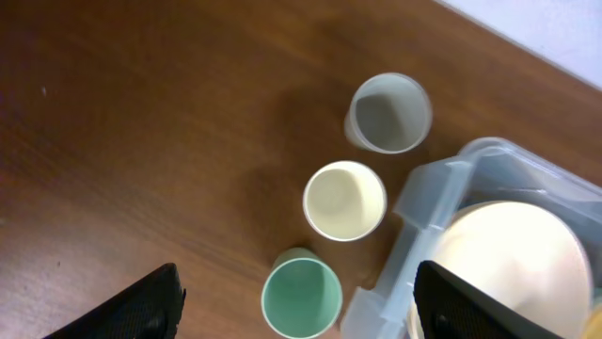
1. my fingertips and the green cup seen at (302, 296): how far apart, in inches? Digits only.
10.9
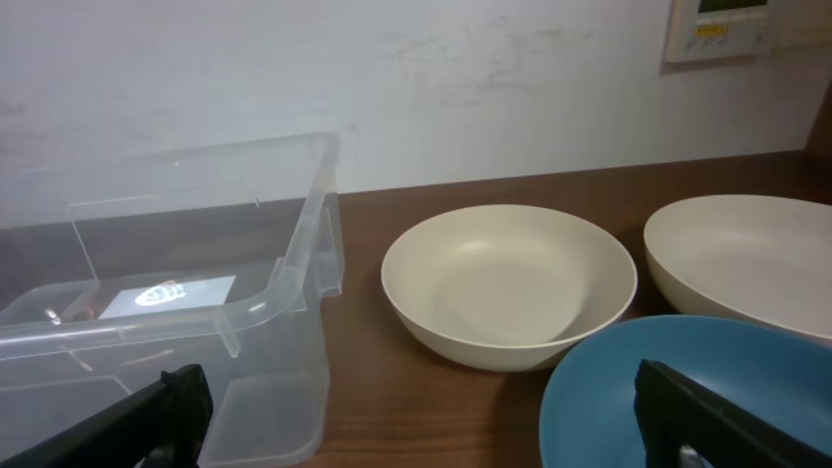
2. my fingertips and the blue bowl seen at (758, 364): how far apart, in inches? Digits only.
10.5
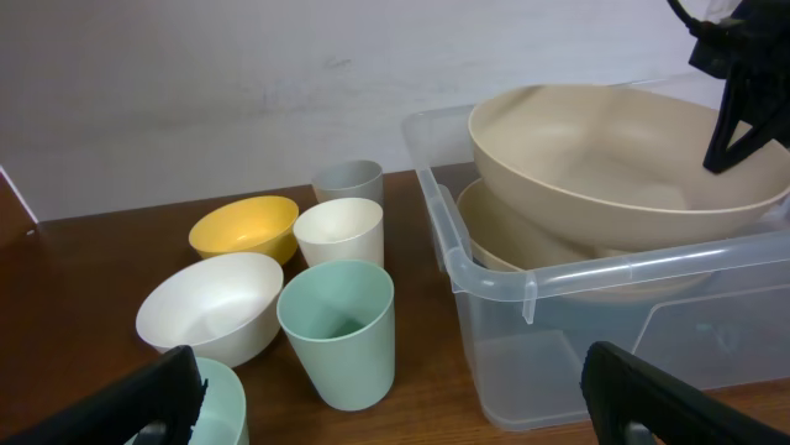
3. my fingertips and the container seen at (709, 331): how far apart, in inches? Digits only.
7.8
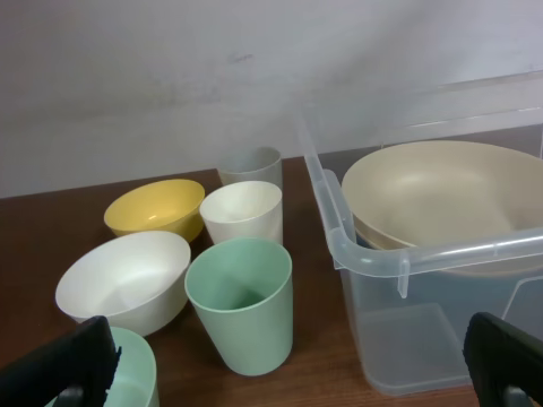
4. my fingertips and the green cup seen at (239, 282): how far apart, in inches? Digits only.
8.2
